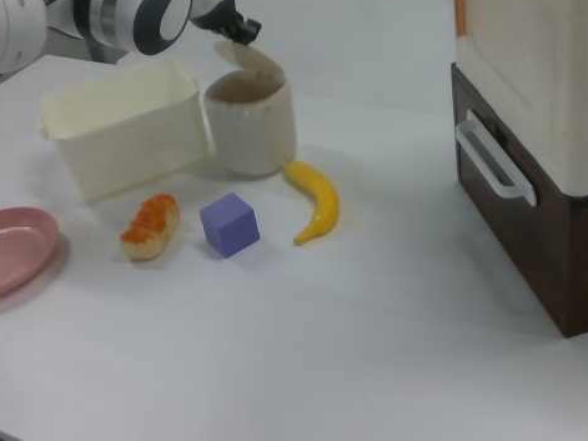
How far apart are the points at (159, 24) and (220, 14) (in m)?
0.174
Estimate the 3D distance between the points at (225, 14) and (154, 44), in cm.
17.8
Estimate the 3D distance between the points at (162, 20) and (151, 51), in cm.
4.7
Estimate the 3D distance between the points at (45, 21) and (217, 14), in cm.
35.8
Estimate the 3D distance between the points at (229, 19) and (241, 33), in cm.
8.0
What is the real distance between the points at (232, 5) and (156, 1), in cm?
19.8
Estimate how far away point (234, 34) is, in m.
1.169
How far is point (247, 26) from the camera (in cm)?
113.3
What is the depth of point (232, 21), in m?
1.116
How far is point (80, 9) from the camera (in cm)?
93.4
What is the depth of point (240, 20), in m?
1.129
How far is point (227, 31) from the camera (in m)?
1.147
